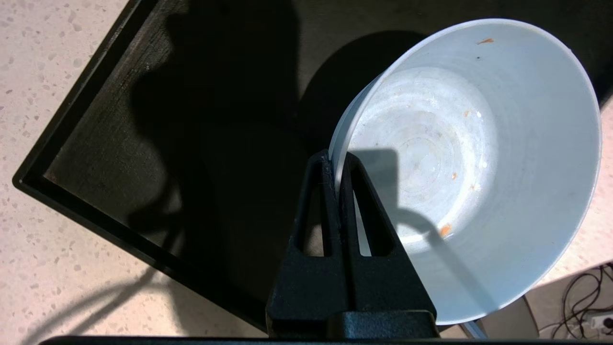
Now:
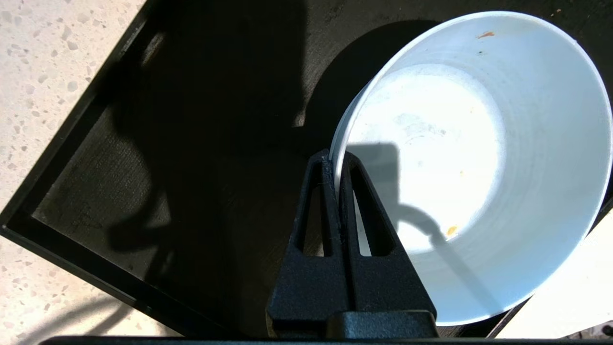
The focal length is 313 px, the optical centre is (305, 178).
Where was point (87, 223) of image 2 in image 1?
[91, 182]
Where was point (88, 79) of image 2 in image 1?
[90, 56]
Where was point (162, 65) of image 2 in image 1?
[154, 43]
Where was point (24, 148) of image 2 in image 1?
[36, 118]
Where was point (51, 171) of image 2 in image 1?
[60, 135]
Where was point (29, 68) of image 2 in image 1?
[41, 47]
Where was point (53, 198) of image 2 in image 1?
[62, 160]
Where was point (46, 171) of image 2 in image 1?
[56, 135]
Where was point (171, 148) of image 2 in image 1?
[163, 116]
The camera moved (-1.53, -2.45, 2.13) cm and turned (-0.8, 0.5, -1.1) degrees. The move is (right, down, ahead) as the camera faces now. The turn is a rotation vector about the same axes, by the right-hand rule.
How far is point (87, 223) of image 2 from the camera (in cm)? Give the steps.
Match in image 1: (91, 182)
Lens distortion: small
With the camera's turn undone = (91, 182) rotated by (0.8, -0.5, 1.1) degrees = (87, 173)
Disparity in y = 173 - 223 = -50 px
Pixels from centre = 173 - 178 = -5 px
Depth = (focal length · move down - pixels from centre · move ahead) / disparity = (313 · (-2.45) - (-5) · 2.13) / (-50) = (-766.85 - (-10.65)) / (-50) = -756.2 / (-50) = 15.1 cm
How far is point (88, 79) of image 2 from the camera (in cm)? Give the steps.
Match in image 1: (90, 56)
Lens distortion: small
With the camera's turn undone = (90, 56) rotated by (0.8, -0.5, 1.1) degrees = (87, 46)
Disparity in y = 46 - 79 = -33 px
Pixels from centre = 46 - 178 = -132 px
Depth = (focal length · move down - pixels from centre · move ahead) / disparity = (313 · (-2.45) - (-132) · 2.13) / (-33) = (-766.85 - (-281.16)) / (-33) = -485.69 / (-33) = 14.7 cm
